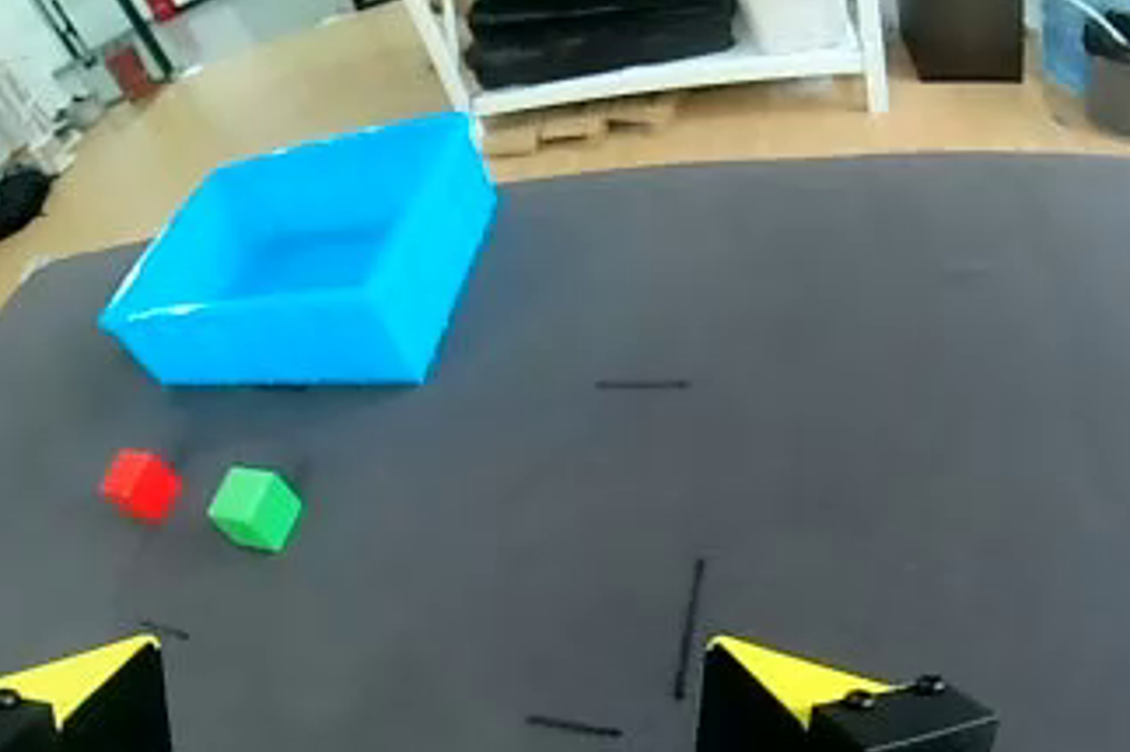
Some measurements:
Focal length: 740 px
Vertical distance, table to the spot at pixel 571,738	0.0 cm
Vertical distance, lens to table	26.7 cm
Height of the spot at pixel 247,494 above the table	2.7 cm
